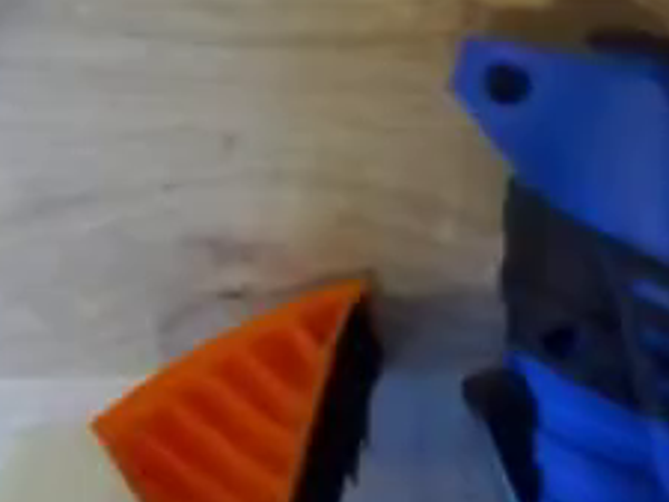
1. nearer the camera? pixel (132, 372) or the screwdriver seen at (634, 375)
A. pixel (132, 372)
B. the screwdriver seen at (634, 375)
B. the screwdriver seen at (634, 375)
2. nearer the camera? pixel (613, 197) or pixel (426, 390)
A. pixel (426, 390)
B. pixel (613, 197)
B. pixel (613, 197)
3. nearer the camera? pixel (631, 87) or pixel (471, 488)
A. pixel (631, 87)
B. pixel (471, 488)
A. pixel (631, 87)
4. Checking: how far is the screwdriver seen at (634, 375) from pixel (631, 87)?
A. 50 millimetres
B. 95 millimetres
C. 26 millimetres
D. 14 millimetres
A. 50 millimetres
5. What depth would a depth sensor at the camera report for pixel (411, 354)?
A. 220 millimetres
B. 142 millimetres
A. 220 millimetres
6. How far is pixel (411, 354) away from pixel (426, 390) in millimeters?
8 millimetres
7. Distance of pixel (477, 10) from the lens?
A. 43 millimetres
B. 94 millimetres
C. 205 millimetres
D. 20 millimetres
C. 205 millimetres
